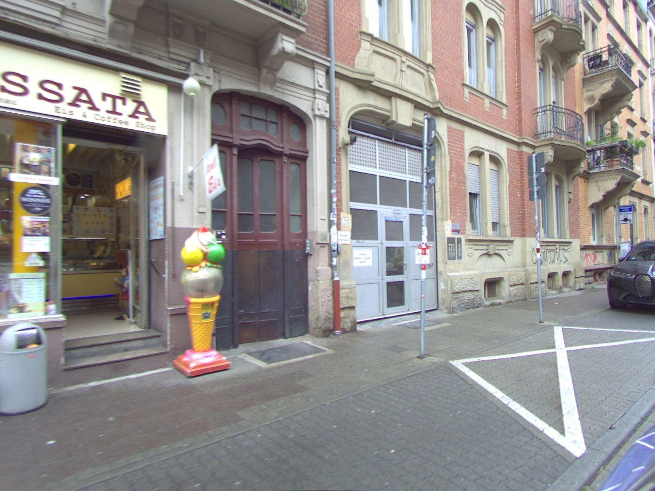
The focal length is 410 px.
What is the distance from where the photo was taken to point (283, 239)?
642 cm

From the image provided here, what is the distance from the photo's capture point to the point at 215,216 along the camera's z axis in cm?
571

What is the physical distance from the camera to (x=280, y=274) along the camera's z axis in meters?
6.42

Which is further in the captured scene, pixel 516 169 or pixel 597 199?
pixel 597 199

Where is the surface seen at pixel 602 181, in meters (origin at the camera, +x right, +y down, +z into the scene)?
(10.17, -2.28, 15.15)

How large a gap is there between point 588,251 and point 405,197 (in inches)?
404

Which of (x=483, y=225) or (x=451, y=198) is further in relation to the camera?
(x=483, y=225)

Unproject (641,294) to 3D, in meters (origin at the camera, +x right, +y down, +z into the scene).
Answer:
(6.99, 1.05, 9.16)

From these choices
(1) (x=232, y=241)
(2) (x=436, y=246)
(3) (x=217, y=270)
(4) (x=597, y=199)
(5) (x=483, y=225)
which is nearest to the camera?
(3) (x=217, y=270)

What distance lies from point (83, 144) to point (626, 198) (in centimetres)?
2193

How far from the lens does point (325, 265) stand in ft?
21.9

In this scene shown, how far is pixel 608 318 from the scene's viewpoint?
8443mm

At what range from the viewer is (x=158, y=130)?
16.3 feet

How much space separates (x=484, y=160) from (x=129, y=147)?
334 inches

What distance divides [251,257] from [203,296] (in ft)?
4.65

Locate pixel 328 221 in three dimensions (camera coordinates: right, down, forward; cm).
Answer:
(2, -39, 684)

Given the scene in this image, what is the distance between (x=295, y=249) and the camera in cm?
661

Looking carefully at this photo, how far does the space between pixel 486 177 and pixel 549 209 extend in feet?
13.6

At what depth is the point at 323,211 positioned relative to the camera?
22.1ft

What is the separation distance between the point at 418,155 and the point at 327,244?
3532 mm

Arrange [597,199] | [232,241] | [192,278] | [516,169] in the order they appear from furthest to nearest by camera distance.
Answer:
[597,199] → [516,169] → [232,241] → [192,278]

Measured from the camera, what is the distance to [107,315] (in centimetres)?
714

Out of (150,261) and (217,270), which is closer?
(217,270)
